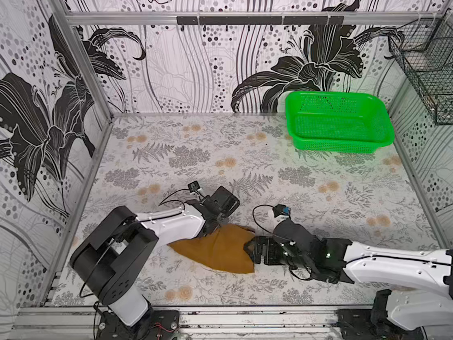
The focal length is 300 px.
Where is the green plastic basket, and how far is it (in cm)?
(331, 121), 121.4 cm
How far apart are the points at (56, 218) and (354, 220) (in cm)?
93.6
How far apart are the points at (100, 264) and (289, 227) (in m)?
0.375
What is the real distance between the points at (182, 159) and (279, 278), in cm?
52.4
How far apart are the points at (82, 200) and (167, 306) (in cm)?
49.5
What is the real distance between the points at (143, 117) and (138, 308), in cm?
78.3
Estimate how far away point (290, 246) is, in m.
0.631
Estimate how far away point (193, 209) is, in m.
0.657
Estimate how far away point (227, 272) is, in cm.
84.0
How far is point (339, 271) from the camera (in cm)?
57.3
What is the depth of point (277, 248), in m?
0.724
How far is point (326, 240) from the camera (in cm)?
65.7
